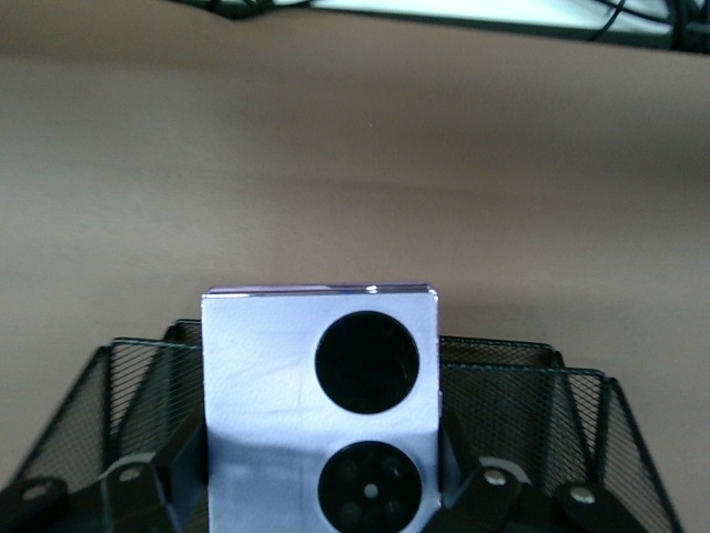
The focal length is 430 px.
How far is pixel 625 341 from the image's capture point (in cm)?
27.5

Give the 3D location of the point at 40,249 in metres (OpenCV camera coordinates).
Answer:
(-0.208, -0.012, 0.279)

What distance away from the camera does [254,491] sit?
13.3 cm

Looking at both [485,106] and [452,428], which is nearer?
[452,428]

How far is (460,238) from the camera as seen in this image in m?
0.276

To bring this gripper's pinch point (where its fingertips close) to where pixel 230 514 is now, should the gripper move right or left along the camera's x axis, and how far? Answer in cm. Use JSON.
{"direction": "left", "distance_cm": 2.9}

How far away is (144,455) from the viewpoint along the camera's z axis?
0.123 m

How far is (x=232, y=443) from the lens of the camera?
133 mm

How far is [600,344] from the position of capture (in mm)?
275

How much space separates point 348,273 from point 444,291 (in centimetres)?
6.2

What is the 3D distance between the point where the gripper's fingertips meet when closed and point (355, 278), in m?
0.126

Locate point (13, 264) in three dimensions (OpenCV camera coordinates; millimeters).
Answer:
(-226, -2, 279)

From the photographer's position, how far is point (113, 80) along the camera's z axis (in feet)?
0.914

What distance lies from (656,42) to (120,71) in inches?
13.85

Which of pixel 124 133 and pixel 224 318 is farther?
pixel 124 133

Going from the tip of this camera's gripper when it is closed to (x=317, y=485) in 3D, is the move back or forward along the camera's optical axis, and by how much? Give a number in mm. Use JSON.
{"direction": "back", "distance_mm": 31}

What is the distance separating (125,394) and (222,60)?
211 millimetres

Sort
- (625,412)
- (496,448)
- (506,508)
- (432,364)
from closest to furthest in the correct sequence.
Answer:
(506,508)
(432,364)
(625,412)
(496,448)

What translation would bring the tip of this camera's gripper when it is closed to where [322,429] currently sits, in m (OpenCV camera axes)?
(0.000, -0.010, -0.032)

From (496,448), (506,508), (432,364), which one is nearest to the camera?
(506,508)

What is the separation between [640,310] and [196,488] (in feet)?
0.906

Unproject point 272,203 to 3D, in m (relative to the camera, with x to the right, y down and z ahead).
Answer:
(-0.055, -0.042, 0.277)

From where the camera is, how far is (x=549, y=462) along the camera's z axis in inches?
10.62

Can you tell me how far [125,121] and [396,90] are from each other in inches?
7.00

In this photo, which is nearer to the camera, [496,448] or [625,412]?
[625,412]

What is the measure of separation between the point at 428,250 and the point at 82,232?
0.741 feet

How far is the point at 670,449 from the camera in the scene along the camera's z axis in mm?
275
